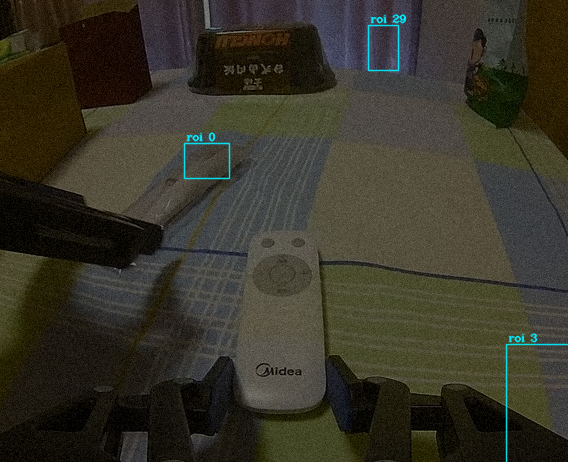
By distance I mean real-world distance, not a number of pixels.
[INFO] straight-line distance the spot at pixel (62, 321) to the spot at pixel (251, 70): 38.6 centimetres
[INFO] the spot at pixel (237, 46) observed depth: 43.6 centimetres
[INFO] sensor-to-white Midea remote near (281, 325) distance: 14.9 centimetres
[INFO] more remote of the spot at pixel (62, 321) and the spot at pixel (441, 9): the spot at pixel (441, 9)
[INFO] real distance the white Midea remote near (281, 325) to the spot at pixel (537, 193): 29.2 centimetres
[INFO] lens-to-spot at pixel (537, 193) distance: 28.8 centimetres
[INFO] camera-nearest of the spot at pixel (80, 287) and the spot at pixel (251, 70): the spot at pixel (80, 287)
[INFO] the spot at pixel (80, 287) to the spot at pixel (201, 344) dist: 10.0 centimetres
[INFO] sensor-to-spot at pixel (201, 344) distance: 17.8 centimetres
